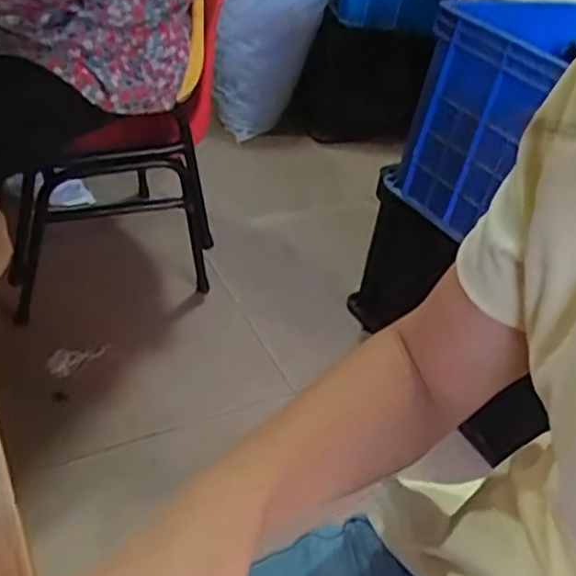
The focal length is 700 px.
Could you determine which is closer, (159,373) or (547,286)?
(547,286)

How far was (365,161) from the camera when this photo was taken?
1.773m

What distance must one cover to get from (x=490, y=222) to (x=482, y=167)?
2.374 feet

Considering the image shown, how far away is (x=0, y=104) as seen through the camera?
35.63 inches

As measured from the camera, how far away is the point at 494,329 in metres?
0.358

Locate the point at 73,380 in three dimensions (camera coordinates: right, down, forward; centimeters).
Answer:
(-34.6, 14.9, 112.6)

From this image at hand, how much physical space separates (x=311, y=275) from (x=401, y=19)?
818mm

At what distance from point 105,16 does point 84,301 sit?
2.127 feet

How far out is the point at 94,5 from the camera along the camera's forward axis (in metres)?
0.934

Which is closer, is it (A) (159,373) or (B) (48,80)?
(B) (48,80)

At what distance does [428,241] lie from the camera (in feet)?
4.438

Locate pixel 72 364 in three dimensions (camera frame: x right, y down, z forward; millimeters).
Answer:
(-354, 124, 1141)

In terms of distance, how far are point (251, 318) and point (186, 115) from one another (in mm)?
412

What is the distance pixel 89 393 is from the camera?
1.126 meters

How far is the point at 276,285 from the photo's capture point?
1.431 m

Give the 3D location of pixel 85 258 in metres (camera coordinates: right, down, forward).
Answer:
(-0.393, -0.057, 1.343)

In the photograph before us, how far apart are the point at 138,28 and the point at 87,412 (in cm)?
59.6

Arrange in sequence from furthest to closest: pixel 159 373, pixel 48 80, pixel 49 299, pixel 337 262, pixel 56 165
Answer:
pixel 337 262 → pixel 49 299 → pixel 159 373 → pixel 56 165 → pixel 48 80

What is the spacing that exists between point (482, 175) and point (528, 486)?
730 millimetres

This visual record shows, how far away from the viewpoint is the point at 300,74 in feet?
6.278

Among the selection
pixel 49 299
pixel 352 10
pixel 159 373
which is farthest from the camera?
pixel 352 10

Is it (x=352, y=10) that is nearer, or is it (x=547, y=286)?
(x=547, y=286)

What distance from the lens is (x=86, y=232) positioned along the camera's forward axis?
128.6cm
